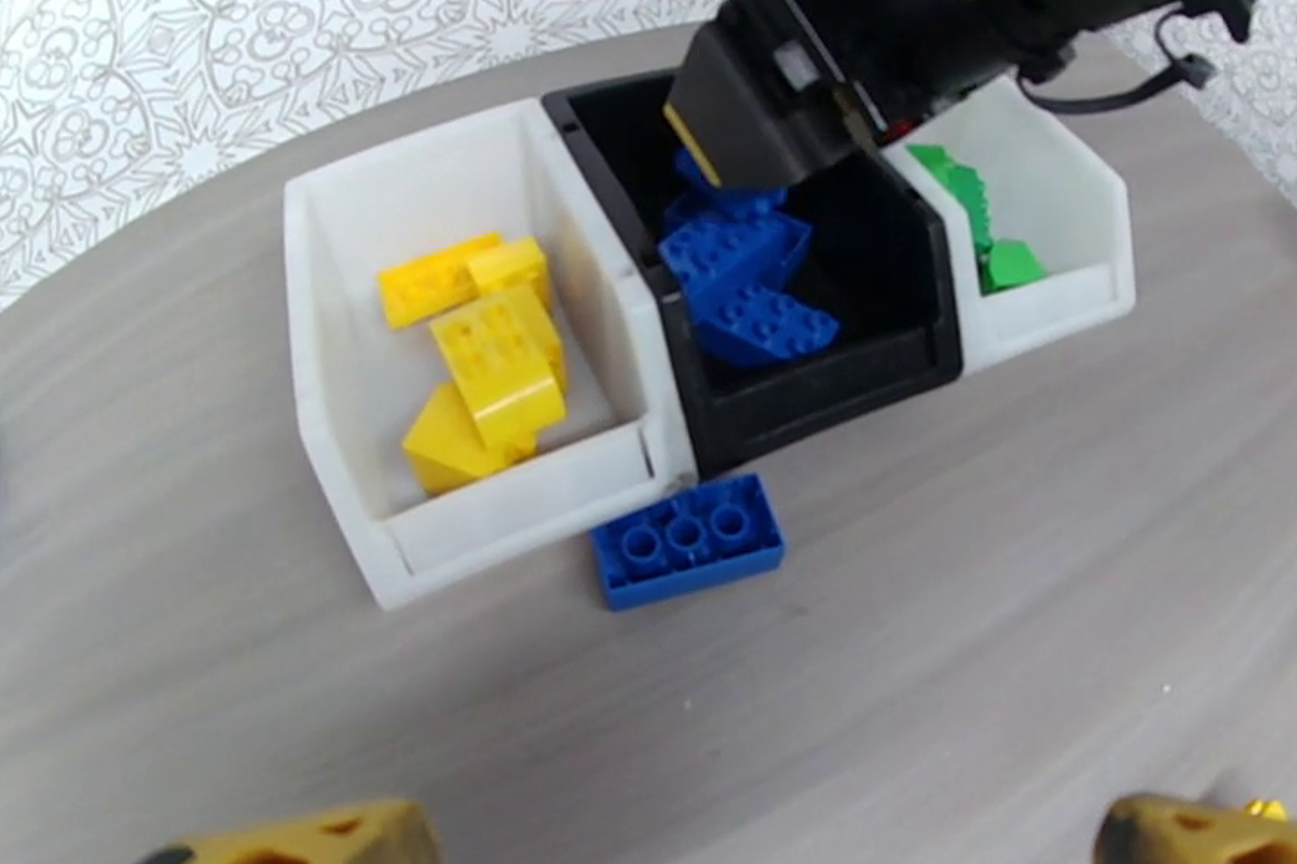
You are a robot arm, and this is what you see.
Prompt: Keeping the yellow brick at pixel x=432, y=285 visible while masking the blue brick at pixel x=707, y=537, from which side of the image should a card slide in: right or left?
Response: right

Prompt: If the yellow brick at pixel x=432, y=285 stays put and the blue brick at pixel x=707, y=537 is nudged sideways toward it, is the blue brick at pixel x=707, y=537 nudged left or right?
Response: left

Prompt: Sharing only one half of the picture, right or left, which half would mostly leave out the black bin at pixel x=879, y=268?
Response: left

